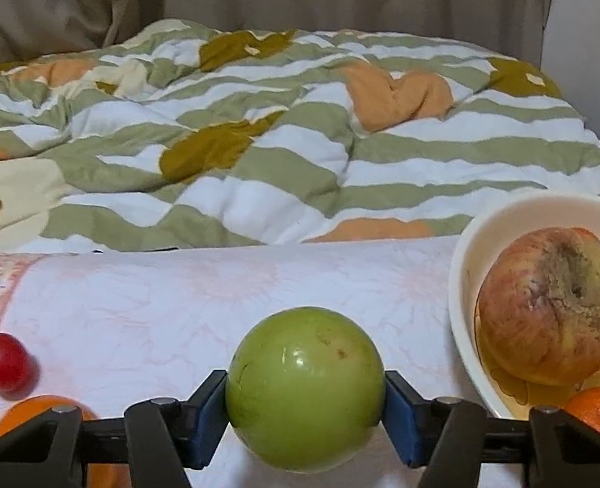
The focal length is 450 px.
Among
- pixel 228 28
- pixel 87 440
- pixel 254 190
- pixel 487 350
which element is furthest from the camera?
pixel 228 28

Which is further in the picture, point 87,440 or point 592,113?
point 592,113

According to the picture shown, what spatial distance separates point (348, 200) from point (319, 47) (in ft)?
1.721

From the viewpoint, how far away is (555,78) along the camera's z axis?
1047 mm

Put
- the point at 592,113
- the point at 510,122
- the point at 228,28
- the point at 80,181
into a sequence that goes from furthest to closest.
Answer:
1. the point at 228,28
2. the point at 592,113
3. the point at 510,122
4. the point at 80,181

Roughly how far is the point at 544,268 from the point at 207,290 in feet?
0.563

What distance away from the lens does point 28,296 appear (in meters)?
0.247

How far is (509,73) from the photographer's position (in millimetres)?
882

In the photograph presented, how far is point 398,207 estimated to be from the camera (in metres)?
0.578

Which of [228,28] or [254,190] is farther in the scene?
[228,28]

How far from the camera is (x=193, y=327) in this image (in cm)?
22.9

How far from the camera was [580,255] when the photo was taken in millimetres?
166

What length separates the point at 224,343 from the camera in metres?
0.222

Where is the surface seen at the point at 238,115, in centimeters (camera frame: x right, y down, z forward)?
(-10.6, -22.2, 76.1)

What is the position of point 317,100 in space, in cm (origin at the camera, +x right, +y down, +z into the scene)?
(2.7, -22.8, 70.0)

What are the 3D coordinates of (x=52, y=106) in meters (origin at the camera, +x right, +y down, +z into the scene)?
(-0.492, -0.280, 0.784)

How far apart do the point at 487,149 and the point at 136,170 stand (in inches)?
21.52

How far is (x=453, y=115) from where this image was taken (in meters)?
0.757

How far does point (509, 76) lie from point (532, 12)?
38.3cm

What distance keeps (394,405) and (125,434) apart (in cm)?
6.9

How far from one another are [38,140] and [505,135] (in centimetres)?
84.0

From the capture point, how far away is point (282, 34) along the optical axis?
1095 mm

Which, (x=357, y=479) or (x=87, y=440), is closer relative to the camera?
(x=87, y=440)
